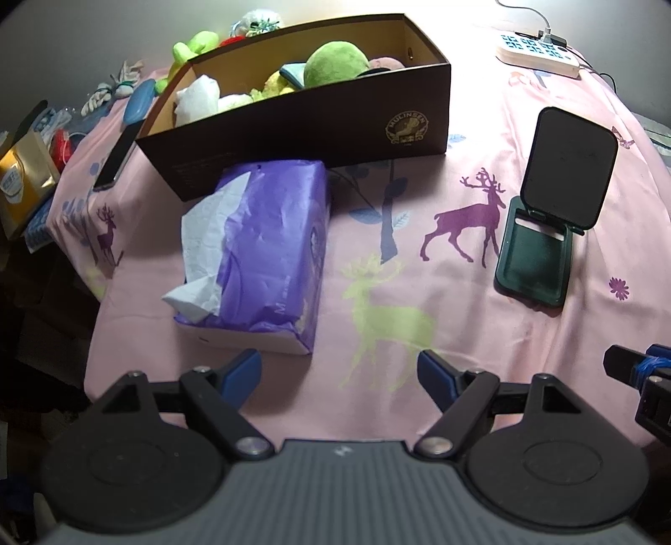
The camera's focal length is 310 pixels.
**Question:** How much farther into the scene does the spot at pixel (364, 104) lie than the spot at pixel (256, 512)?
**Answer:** 0.206 metres

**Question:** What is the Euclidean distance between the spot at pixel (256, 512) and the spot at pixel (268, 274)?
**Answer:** 0.170 metres

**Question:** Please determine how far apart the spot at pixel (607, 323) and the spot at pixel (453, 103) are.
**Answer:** 0.328 metres

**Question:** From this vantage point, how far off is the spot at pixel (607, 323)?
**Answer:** 0.205 metres

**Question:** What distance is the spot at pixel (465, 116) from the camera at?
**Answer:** 0.340 metres

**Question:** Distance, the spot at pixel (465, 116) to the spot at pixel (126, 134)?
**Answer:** 0.621 metres

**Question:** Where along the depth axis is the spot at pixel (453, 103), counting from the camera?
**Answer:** 0.356 metres

